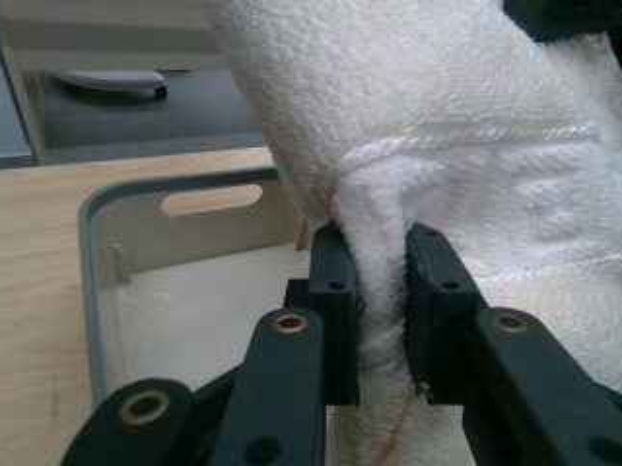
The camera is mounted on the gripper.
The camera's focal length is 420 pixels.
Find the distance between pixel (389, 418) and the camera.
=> approx. 9.0 cm
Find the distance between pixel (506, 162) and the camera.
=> approx. 11.4 cm
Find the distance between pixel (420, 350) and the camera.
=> approx. 8.1 cm
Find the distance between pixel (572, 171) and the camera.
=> approx. 12.1 cm
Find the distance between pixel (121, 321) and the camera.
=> approx. 32.7 cm
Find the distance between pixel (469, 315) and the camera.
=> approx. 7.5 cm
